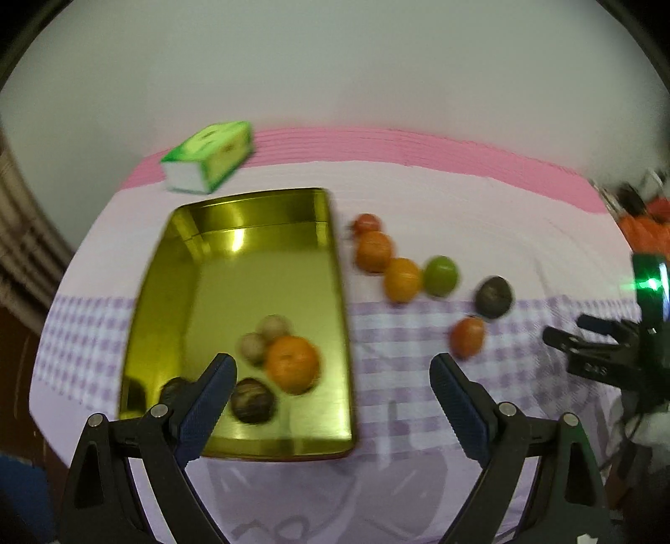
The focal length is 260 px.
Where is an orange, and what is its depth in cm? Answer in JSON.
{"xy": [292, 359], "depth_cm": 16.9}
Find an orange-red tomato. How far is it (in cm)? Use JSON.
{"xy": [466, 339], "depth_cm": 18.5}
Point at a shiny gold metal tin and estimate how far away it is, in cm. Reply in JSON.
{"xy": [233, 261], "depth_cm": 25.3}
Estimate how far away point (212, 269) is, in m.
0.248
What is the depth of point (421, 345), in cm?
20.8
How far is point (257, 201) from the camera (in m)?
0.250
